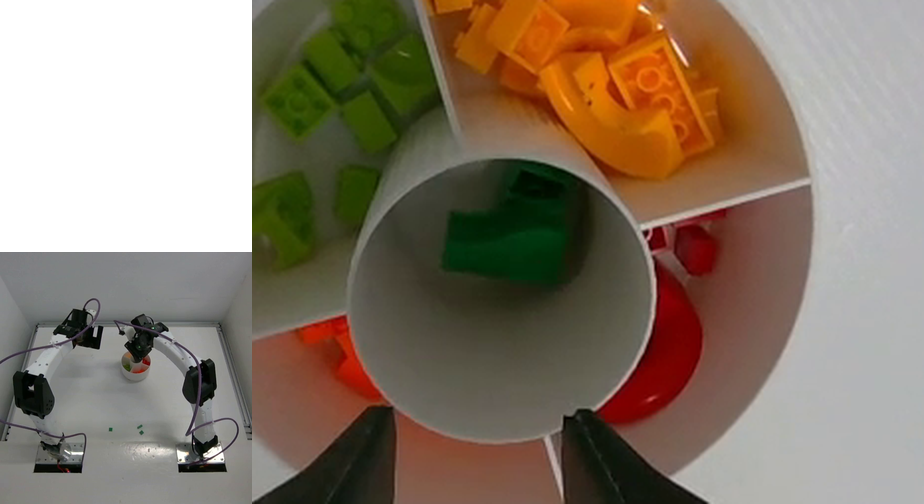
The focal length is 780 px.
[request] Is it the case that the spot at pixel [368, 460] lies farther from the camera than the spot at pixel [877, 44]?
A: No
B: Yes
[reply] A: No
[request] I want to know how far the spot at pixel [784, 437] is from the camera.
A: 0.315 metres
B: 0.446 metres
[reply] A: 0.315 metres
[request] Would the spot at pixel [732, 48] be farther from the viewpoint than the spot at pixel [315, 139]?
A: Yes
B: No
[reply] B: No
[request] How far does the camera sit from the spot at pixel [714, 268]?
A: 0.240 metres
B: 0.132 metres
C: 0.072 metres
D: 0.438 metres
[reply] A: 0.240 metres
[request] How far away does the spot at pixel [443, 330] sit from the point where this was shot?
A: 0.200 metres
B: 0.083 metres
C: 0.129 metres
[reply] A: 0.200 metres
